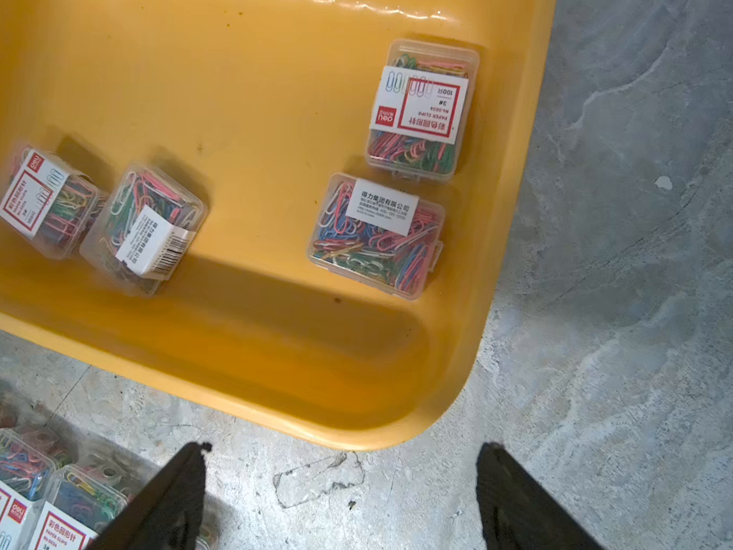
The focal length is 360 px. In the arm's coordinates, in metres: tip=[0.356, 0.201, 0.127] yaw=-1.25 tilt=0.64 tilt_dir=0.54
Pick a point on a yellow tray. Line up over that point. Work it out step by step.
Yellow tray: at (201, 60)
Going straight down, the gripper lands at: (359, 412)
Error right in the picture ≈ -0.117 m
Error up in the picture ≈ 0.204 m
Picture right, in the arm's axes = (cos(yaw), sin(yaw)) = (cos(-1.25), sin(-1.25)) = (0.315, -0.949)
Picture up, in the arm's axes = (-sin(yaw), cos(yaw)) = (0.949, 0.315)
Move = error right · picture right + error up · picture up = -0.117 · (0.315, -0.949) + 0.204 · (0.949, 0.315) = (0.157, 0.175) m
Goal = tip + move = (0.356, 0.201) + (0.157, 0.175) = (0.513, 0.376) m
Distance to move = √(0.157² + 0.175²) = 0.235 m
Lined up to begin with (within 0.02 m)? 0.235 ≥ 0.02, so no
